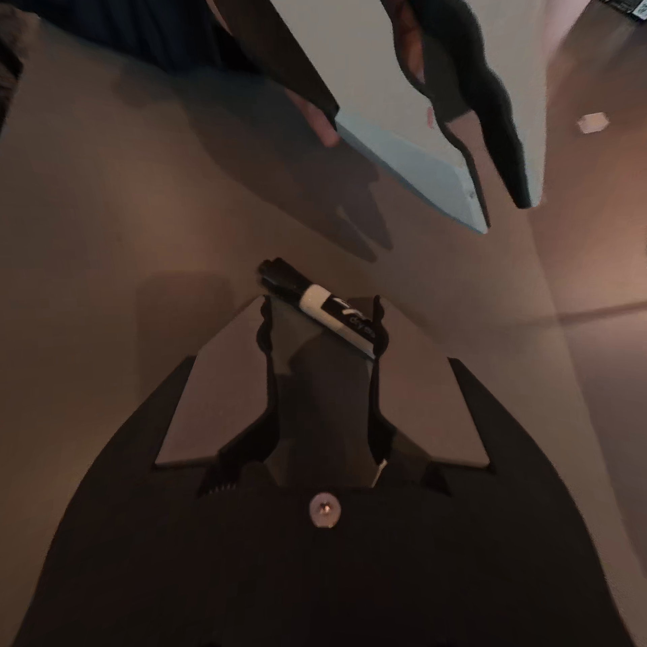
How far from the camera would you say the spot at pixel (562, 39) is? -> 22.3 cm.
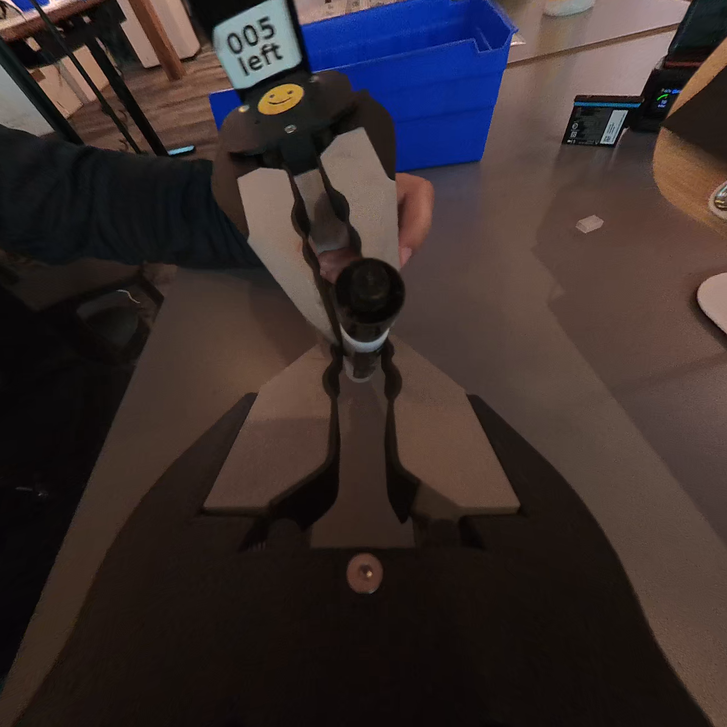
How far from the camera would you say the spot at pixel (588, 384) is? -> 18.7 cm.
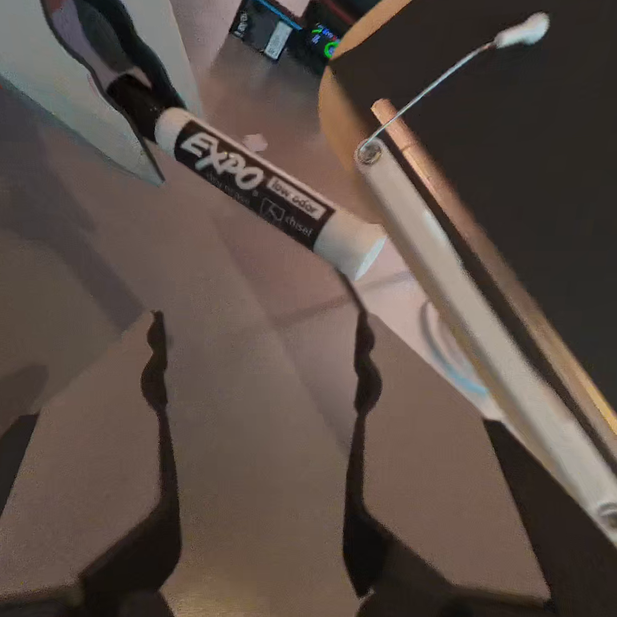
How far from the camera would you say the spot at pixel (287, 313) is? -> 28.1 cm.
